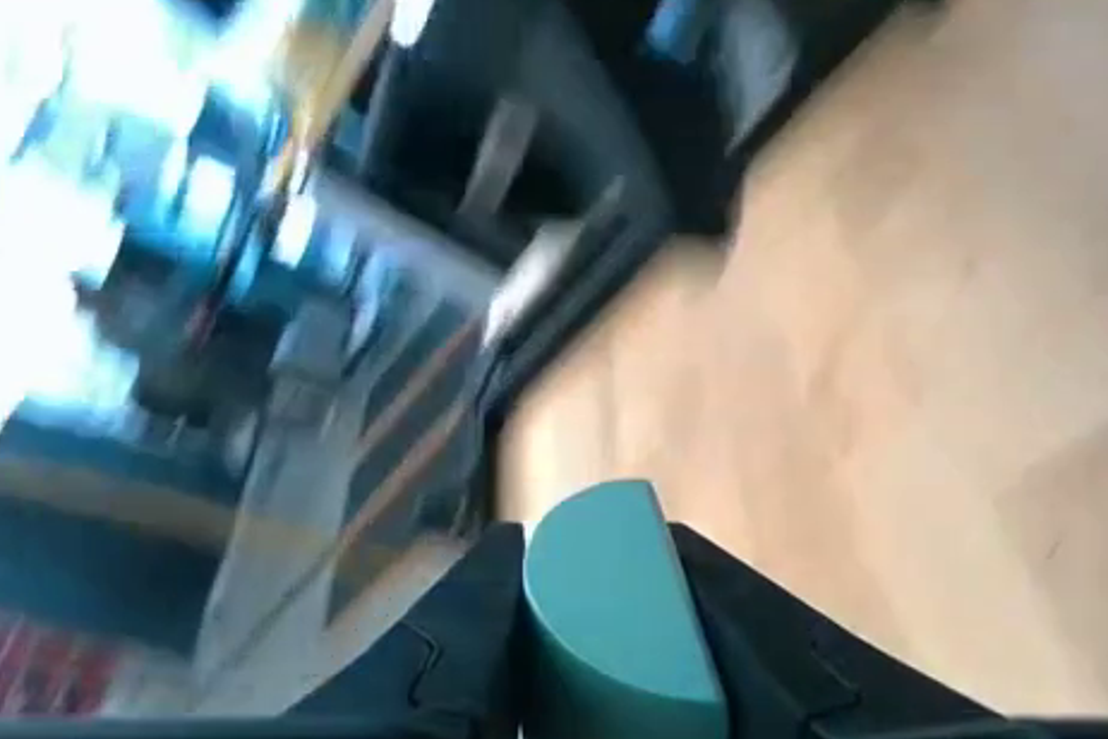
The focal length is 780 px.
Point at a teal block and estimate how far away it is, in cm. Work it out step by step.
Position in the image: (598, 613)
Edges: (536, 664), (713, 664)
Apparent size = 713 - 536 = 177 px
True size ≈ 1.8 cm
Depth = focal length · true size / apparent size = 780 · 1.8 / 177 = 7.9 cm
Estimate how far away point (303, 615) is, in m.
3.667
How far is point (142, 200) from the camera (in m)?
3.761
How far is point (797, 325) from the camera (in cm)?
38.5
